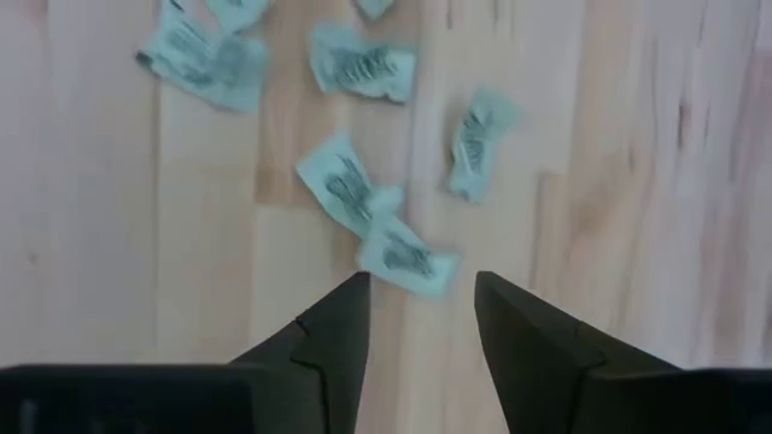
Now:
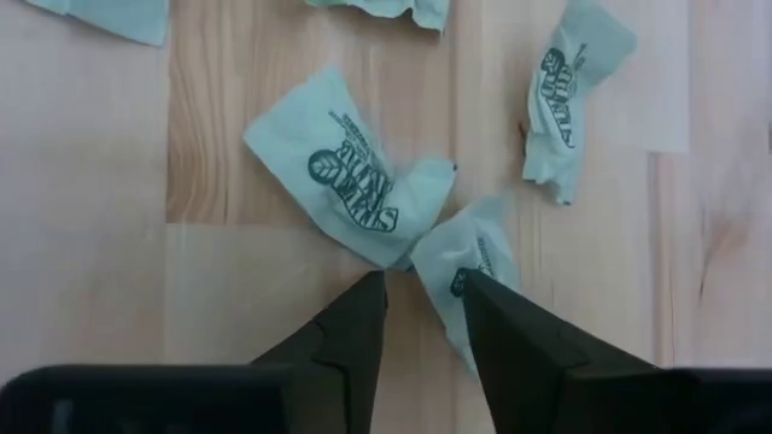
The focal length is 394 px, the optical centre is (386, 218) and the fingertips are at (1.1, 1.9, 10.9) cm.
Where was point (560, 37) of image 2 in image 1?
[475, 108]
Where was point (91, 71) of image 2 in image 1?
[221, 128]
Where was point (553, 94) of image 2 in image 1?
[470, 140]
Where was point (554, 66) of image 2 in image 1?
[471, 123]
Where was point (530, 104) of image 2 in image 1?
[454, 146]
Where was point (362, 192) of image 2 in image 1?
[354, 201]
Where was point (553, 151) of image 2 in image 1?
[465, 174]
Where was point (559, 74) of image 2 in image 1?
[474, 128]
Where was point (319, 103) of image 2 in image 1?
[333, 151]
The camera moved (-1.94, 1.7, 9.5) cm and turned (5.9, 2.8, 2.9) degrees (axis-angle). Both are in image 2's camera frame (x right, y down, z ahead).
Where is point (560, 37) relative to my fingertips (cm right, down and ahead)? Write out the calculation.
Same point in image 1: (475, 108)
Lens distortion: small
Without the rotation = (475, 108) rotated by (-5.9, -2.8, -2.9) degrees = (449, 148)
Disparity in x = 449 - 560 = -111 px
Pixels from centre = 449 - 386 = 63 px
Depth = (focal length * move right - pixels from centre * move ahead) / disparity = (394 * (-1.94) - 63 * 9.5) / (-111) = (-764.36 - 598.5) / (-111) = -1362.86 / (-111) = 12.3 cm
Right of the camera = (x - centre x) * depth / focal length = (560 - 386) * 12.3 / 394 = 5.4 cm
Down from the camera = (y - centre y) * depth / focal length = (37 - 218) * 12.3 / 394 = -5.7 cm
Offset = (right, down, depth) - fingertips = (5.4, -5.7, 12.3) - (1.1, 1.9, 10.9) = (4.3, -7.6, 1.4) cm
If I closed now, would that point be between the fingertips? no
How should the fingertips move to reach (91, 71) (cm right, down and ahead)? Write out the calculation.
Same point in image 1: (221, 128)
Lens distortion: small
Without the rotation = (221, 128) rotated by (-5.9, -2.8, -2.9) degrees = (198, 177)
Disparity in x = 198 - 91 = 107 px
Pixels from centre = 198 - 386 = -188 px
Depth = (focal length * move right - pixels from centre * move ahead) / disparity = (394 * (-1.94) - (-188) * 9.5) / 107 = (-764.36 - (-1786)) / 107 = 1021.64 / 107 = 9.5 cm
Right of the camera = (x - centre x) * depth / focal length = (91 - 386) * 9.5 / 394 = -7.1 cm
Down from the camera = (y - centre y) * depth / focal length = (71 - 218) * 9.5 / 394 = -3.5 cm
Offset = (right, down, depth) - fingertips = (-7.1, -3.5, 9.5) - (1.1, 1.9, 10.9) = (-8.2, -5.4, -1.4) cm
If I closed now, would that point be between the fingertips? no
